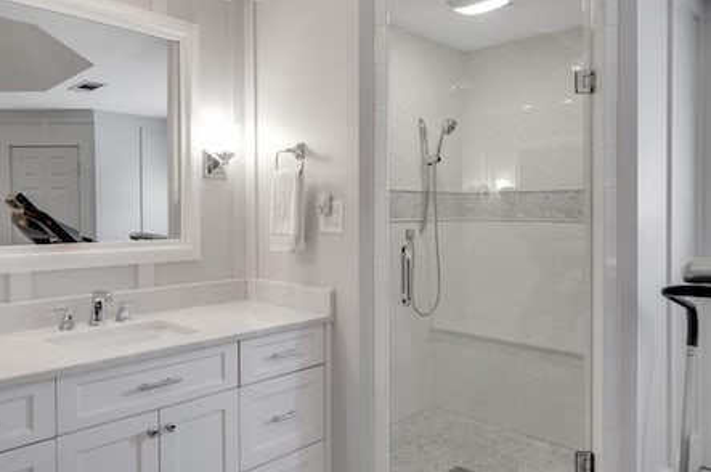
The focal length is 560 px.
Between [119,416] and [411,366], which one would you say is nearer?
[119,416]

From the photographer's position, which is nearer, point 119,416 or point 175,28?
point 119,416

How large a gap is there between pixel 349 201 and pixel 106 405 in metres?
1.18

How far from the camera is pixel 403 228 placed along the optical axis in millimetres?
2461

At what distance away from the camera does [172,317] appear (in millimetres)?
2340

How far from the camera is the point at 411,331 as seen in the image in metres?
2.53

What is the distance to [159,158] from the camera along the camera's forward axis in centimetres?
239

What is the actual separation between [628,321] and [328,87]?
5.03ft

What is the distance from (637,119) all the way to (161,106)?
1.98 metres

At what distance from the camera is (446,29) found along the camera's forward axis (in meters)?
2.45

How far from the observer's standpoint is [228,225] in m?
2.70

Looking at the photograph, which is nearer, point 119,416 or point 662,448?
point 119,416

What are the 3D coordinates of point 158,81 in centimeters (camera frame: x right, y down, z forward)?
(-88, -69, 239)

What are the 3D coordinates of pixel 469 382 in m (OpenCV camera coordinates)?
(0.54, 0.70, 2.77)

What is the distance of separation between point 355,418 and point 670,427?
1.52m

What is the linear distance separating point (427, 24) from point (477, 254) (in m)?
1.05

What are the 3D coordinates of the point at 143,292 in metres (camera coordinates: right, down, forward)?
(-0.92, 0.25, 2.36)

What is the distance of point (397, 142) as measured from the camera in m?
2.42

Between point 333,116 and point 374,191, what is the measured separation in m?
0.38

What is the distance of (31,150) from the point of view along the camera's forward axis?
78.5 inches

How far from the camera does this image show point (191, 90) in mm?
2483
